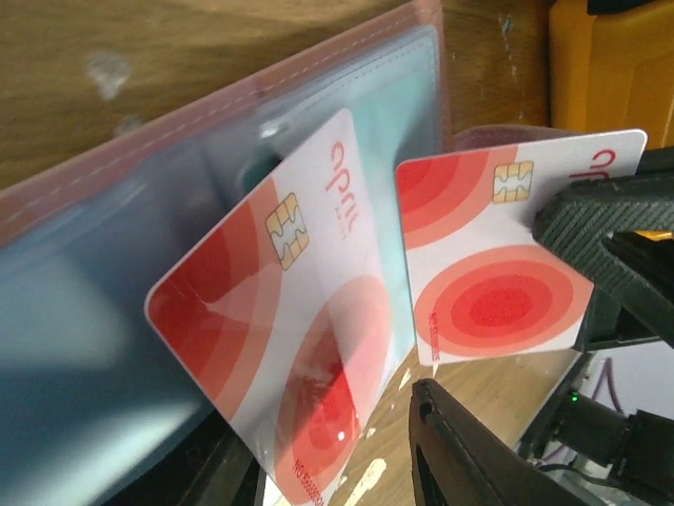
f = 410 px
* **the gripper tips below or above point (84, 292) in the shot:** below
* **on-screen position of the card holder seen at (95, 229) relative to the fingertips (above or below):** above
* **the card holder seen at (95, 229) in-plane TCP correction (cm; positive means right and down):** [-3.4, -5.1]
